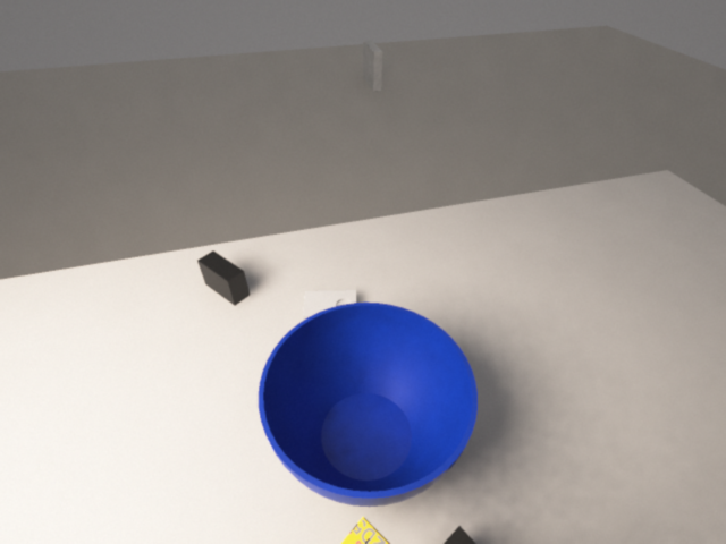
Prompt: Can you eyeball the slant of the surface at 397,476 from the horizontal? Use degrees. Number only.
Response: 50

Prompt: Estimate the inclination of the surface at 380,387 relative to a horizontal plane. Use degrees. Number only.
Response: 49

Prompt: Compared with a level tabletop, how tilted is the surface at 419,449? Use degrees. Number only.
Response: 50

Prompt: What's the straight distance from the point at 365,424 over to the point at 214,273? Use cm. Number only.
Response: 27.5

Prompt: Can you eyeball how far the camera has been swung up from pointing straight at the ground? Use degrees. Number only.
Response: 47

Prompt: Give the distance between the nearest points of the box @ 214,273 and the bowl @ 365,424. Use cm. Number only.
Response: 16.2

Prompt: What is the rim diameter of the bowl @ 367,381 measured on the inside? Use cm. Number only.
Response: 18.2

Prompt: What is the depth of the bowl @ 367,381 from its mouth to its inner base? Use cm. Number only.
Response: 9.8

